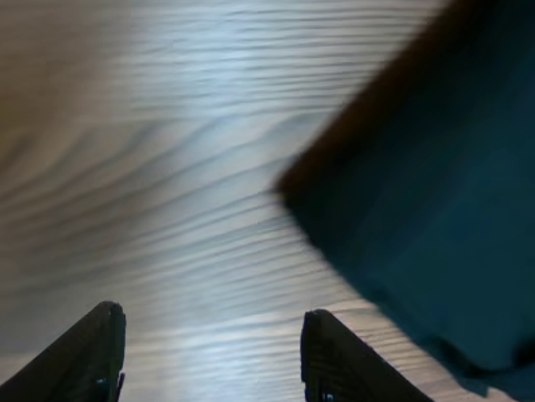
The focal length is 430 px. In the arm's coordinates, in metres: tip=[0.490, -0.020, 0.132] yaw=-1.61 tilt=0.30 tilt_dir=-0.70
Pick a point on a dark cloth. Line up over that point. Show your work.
Dark cloth: pixel (469, 217)
Spot straight below the gripper: (166, 179)
Gap right in the picture: about 0.177 m
Gap up in the picture: about -0.025 m
Picture right, in the arm's axes = (cos(yaw), sin(yaw)) = (cos(-1.61), sin(-1.61)) = (-0.039, -0.999)
Picture up, in the arm's axes = (-sin(yaw), cos(yaw)) = (0.999, -0.039)
Move = gap right * picture right + gap up * picture up = 0.177 * (-0.039, -0.999) + (-0.025) * (0.999, -0.039) = (-0.032, -0.176) m
Target = tip + move = (0.490, -0.020) + (-0.032, -0.176) = (0.458, -0.196) m
Length of the move = sqrt((-0.032)^2 + (-0.176)^2) = 0.179 m
Lined up before moving (within 0.02 m)? 0.179 >= 0.02, so no
